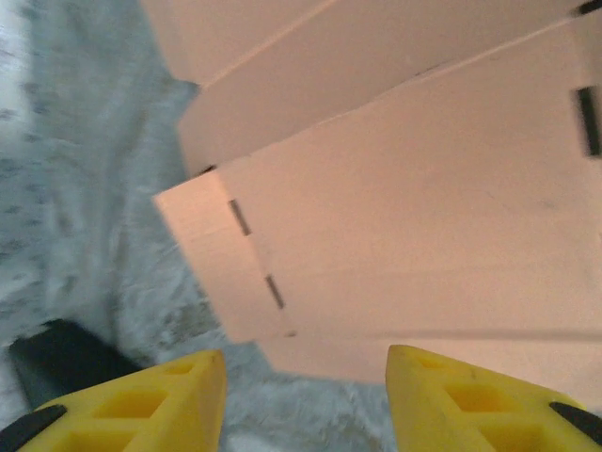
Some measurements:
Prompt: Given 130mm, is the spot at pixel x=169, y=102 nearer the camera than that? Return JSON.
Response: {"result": false}

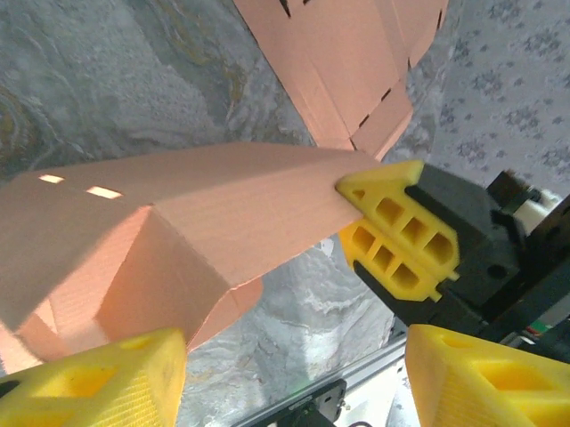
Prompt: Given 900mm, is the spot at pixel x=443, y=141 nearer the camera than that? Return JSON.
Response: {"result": true}

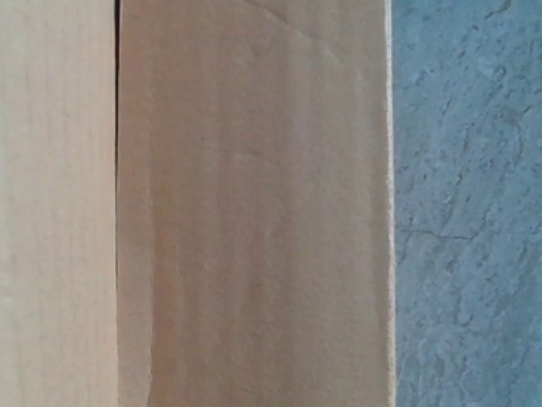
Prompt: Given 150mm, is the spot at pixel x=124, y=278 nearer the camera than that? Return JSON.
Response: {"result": true}

